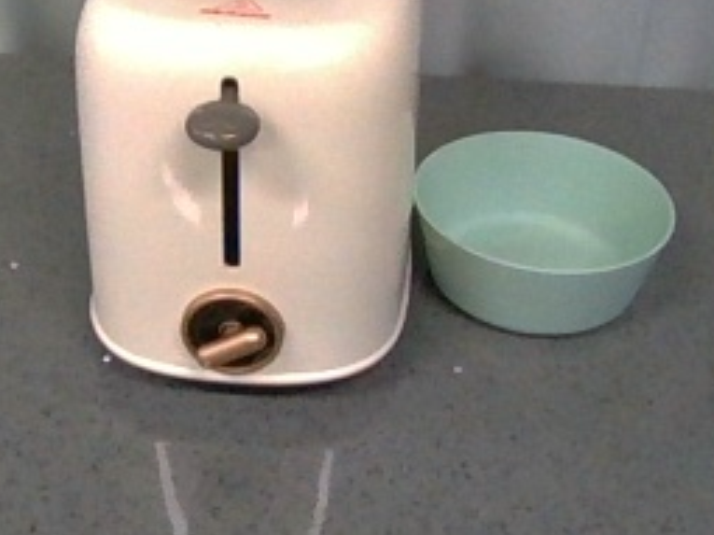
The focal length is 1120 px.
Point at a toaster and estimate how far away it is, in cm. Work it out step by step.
Pixel: (242, 105)
Edges: (79, 124), (413, 124)
Apparent span = 413 - 79 = 334 px
Actual span ~ 12.1 cm
Distance = focal length * actual span / apparent span = 1120 * 12.1 / 334 = 40.6 cm
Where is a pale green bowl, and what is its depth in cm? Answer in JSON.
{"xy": [547, 228], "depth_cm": 57.2}
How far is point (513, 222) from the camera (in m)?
0.575
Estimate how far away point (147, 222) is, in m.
0.410
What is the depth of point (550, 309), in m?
0.479
